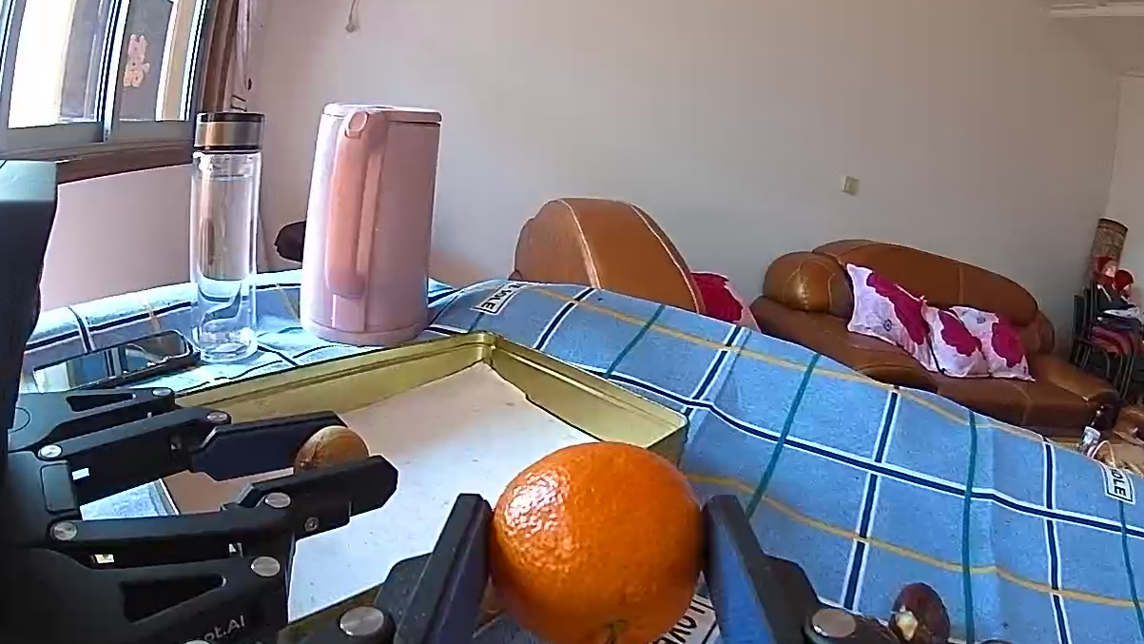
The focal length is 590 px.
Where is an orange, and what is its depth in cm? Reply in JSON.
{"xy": [596, 548], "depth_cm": 9.8}
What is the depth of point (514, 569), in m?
0.100
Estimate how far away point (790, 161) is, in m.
2.656
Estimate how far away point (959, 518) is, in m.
0.351
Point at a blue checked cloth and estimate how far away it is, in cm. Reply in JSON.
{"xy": [1015, 560], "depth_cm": 30.9}
